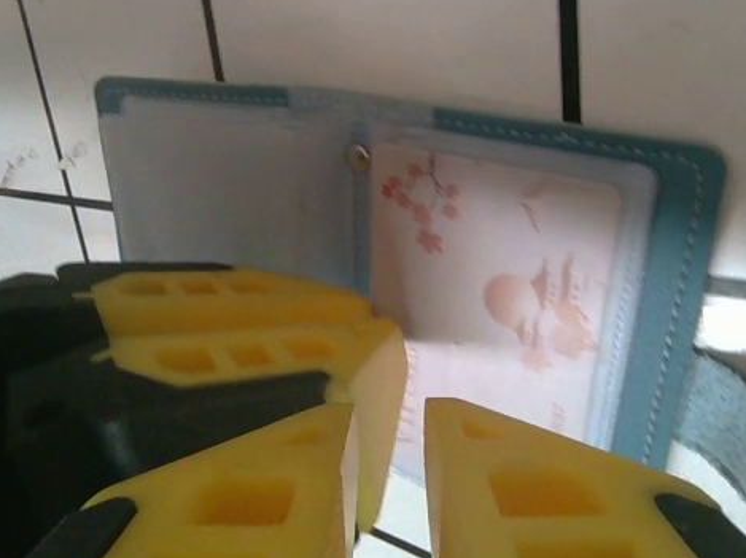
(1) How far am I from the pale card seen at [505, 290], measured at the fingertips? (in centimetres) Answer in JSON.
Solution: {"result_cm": 5.5}
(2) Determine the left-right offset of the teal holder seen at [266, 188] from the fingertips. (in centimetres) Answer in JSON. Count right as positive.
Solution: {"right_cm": -3.4}
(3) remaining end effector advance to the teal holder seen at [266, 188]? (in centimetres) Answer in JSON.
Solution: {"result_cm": 9.4}
